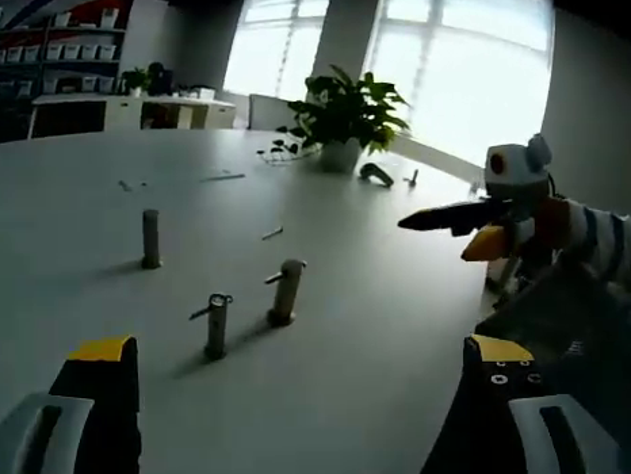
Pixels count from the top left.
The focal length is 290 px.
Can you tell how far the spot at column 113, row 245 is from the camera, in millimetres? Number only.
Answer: 295
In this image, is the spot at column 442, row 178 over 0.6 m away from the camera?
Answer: yes
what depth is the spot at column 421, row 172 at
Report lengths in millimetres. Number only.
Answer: 1495
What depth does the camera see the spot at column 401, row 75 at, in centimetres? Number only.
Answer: 233.6
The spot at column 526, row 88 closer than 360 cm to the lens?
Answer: yes
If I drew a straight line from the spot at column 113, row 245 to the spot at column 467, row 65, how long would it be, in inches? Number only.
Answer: 109.0
